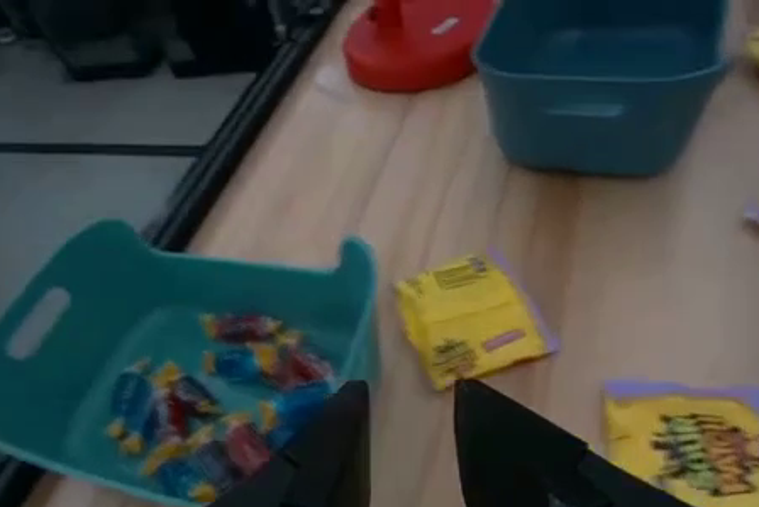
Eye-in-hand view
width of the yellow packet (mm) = 72
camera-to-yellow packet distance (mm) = 310
